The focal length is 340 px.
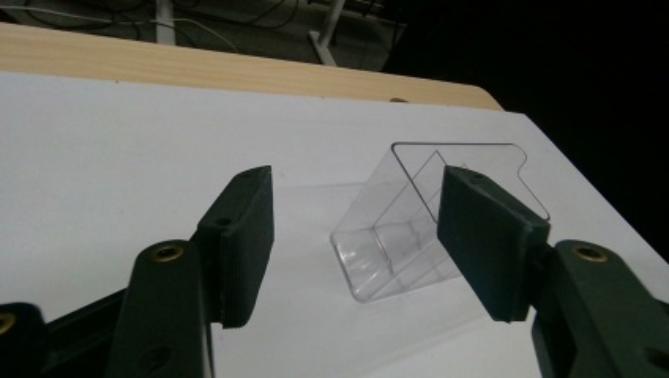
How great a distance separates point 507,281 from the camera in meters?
0.078

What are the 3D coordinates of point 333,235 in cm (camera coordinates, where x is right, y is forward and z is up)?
(-0.1, 27.1, -3.6)

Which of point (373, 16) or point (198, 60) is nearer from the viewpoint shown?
point (198, 60)

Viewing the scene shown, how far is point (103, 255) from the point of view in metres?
0.203

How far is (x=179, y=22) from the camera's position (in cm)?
147.7

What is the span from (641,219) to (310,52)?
145.7 centimetres

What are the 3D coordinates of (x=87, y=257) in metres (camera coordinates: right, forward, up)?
(-0.145, 0.200, -0.040)

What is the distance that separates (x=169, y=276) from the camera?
6.4 cm

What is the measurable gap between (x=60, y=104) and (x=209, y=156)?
0.114 metres

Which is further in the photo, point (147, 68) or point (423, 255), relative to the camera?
point (147, 68)

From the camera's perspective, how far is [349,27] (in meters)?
2.040

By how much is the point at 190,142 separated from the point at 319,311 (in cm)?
17.1

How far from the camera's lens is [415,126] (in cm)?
42.4

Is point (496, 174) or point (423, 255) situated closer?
point (423, 255)

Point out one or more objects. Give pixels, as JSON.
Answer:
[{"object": "holder", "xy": [379, 254]}]

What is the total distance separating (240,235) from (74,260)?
0.590ft

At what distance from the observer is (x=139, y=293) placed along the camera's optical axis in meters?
0.061

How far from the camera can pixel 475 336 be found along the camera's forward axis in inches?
10.42
